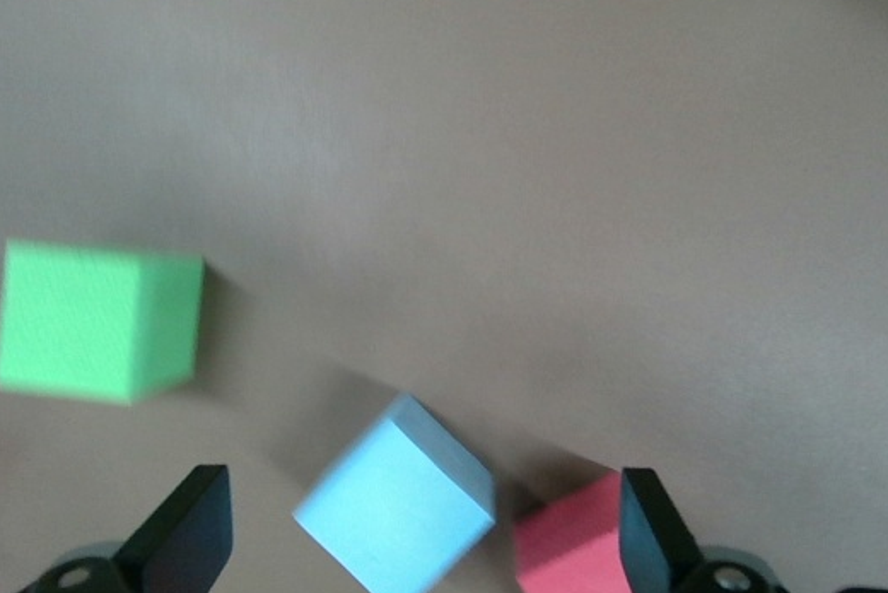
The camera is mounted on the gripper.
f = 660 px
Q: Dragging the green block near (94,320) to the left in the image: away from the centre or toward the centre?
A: Away from the centre.
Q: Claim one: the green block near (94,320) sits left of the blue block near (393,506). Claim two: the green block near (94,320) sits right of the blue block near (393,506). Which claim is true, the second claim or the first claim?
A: The first claim.
